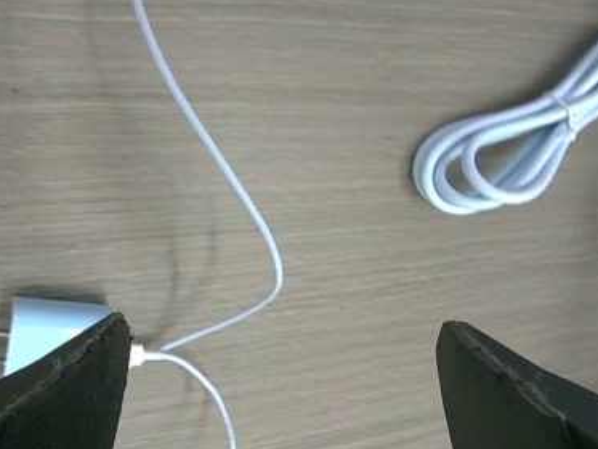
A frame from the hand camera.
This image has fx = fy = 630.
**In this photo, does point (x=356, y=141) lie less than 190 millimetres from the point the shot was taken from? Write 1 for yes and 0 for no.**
0

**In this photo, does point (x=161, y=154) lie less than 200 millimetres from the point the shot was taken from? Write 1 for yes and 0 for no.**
0

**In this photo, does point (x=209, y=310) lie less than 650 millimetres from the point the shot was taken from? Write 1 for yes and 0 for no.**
1

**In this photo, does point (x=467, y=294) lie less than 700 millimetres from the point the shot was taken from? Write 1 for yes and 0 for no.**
1

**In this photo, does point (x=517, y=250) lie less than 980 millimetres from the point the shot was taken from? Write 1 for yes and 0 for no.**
1

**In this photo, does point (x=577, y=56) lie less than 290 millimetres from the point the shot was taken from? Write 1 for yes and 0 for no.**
0

